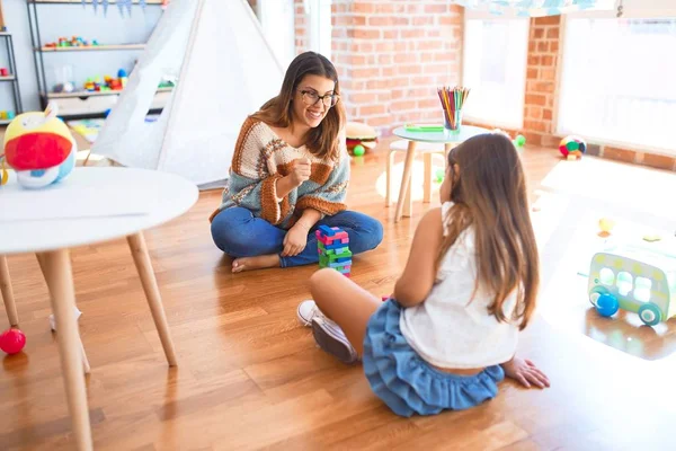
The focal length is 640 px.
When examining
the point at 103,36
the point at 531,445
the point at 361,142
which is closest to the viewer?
the point at 531,445

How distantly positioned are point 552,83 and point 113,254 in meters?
2.68

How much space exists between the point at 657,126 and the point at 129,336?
9.30ft

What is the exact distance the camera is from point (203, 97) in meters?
2.85

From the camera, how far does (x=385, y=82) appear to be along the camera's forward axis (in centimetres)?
397

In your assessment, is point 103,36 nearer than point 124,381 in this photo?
No

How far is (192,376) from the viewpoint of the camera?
4.34 ft

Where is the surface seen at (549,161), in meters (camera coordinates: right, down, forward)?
(1.11, -0.33, 3.36)

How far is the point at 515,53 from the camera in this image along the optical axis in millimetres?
3961

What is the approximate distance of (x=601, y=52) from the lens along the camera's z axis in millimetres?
3447

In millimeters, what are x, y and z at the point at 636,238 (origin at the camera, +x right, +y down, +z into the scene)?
(1009, 44, 2176)

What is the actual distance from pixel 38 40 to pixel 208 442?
14.1 ft

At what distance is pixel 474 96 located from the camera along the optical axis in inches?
170

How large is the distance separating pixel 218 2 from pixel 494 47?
6.48 ft

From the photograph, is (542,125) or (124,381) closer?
(124,381)

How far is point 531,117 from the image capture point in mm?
3859

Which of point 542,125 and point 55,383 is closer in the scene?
point 55,383

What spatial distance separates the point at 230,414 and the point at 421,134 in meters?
1.31

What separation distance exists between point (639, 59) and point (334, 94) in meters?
2.17

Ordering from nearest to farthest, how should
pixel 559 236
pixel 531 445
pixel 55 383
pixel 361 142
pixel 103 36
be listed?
pixel 531 445, pixel 55 383, pixel 559 236, pixel 361 142, pixel 103 36

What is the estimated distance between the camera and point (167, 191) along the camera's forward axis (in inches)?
44.1

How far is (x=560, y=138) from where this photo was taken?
12.1ft

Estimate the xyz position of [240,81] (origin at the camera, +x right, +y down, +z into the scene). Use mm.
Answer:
(-447, -659, 2945)
